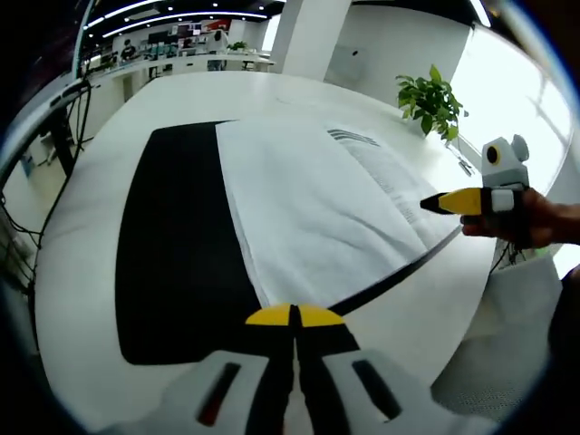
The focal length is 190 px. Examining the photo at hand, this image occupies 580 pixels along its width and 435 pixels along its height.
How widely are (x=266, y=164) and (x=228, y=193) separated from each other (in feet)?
0.213

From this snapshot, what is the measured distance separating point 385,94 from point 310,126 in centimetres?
280.0

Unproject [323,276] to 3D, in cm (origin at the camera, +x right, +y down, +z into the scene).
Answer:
(2.4, 4.6, 14.1)

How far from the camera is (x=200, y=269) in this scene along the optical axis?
12.4cm

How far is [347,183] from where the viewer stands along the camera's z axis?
0.736 ft

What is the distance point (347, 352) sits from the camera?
2.46 inches

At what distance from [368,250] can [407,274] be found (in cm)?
5.5

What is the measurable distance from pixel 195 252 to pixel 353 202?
16.6cm

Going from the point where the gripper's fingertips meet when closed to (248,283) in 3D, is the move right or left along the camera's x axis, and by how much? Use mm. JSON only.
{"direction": "left", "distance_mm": 34}

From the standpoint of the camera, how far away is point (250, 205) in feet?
0.566

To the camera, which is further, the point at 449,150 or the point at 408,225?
the point at 449,150

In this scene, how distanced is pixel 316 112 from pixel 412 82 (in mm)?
721

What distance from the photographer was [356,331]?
120 mm

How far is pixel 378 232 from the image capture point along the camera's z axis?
0.182m

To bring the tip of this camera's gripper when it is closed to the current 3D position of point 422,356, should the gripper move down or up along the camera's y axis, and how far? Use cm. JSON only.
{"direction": "down", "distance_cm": 6.7}

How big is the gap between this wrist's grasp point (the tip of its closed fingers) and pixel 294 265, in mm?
34

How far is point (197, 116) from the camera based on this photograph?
0.283 metres

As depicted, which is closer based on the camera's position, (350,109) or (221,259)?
(221,259)

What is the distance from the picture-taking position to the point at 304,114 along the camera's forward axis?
0.384 meters

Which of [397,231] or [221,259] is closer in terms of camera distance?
[221,259]

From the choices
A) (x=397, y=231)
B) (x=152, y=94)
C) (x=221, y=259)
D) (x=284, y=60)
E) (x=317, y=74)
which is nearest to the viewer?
(x=221, y=259)

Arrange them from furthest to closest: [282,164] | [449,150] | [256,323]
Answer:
[449,150], [282,164], [256,323]

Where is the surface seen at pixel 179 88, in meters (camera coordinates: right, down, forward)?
(-0.350, -0.403, 0.417)

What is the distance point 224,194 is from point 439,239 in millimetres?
270

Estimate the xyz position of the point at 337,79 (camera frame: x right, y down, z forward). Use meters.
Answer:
(0.818, -2.489, 2.710)

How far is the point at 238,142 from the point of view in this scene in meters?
0.241

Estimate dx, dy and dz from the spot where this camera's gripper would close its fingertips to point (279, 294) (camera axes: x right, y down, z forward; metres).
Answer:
(-0.012, -0.005, 0.010)
